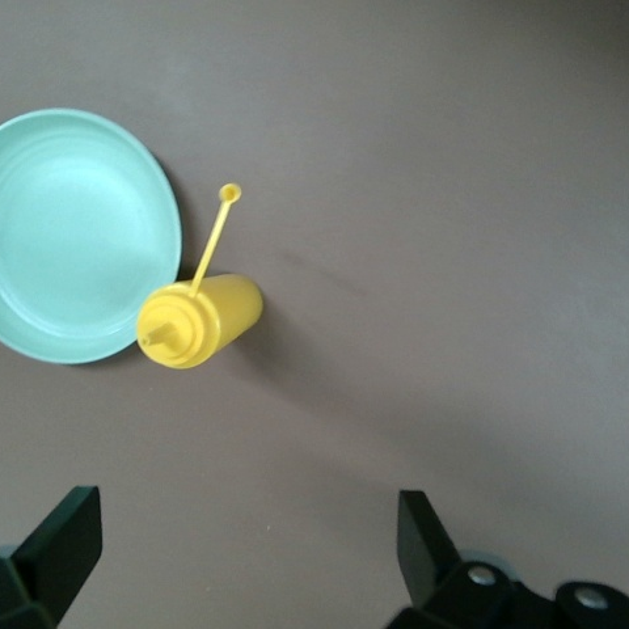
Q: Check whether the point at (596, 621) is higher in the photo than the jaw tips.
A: No
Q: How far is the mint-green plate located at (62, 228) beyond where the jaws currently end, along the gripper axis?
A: 27.1 centimetres
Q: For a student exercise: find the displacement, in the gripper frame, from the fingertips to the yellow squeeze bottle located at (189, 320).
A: Left 3.9 centimetres, up 4.6 centimetres and forward 10.7 centimetres
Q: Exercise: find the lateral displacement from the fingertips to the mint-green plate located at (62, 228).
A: Left 17.4 centimetres
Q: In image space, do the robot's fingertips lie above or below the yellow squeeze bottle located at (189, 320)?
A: Below
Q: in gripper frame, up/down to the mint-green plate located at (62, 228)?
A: Up 10.2 centimetres
